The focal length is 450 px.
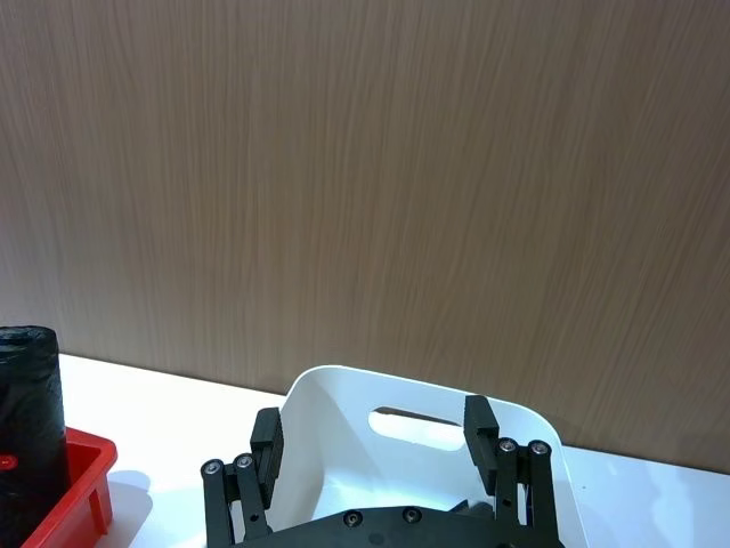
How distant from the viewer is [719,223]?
13.82 inches

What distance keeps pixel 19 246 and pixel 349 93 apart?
37.4 centimetres

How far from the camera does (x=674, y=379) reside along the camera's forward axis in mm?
419

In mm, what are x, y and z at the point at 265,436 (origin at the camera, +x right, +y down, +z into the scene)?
(-32, 52, 145)

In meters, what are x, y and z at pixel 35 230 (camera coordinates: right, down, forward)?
(-0.326, -0.044, 0.443)

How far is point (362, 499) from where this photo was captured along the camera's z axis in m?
0.382

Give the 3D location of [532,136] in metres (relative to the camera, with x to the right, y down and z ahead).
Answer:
(0.130, -0.106, 0.343)

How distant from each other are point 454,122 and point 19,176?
40.2 cm

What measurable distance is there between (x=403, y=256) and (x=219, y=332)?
0.696ft

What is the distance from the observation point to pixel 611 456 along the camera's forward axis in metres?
0.465

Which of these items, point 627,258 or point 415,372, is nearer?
point 627,258

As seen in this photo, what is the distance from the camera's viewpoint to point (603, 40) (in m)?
0.309

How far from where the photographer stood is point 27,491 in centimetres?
28.2

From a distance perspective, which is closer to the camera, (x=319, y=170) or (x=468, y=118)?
(x=468, y=118)

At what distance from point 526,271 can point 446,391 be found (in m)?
0.129

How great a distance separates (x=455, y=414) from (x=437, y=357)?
9.5 cm

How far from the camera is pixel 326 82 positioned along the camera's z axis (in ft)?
1.138

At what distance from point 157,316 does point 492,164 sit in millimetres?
363

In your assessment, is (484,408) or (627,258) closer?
(484,408)

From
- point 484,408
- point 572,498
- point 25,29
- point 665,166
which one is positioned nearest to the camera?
point 484,408

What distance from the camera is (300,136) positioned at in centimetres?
36.8

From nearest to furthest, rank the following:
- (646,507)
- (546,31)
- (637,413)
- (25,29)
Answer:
(546,31)
(25,29)
(646,507)
(637,413)

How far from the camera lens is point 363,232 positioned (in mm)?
397
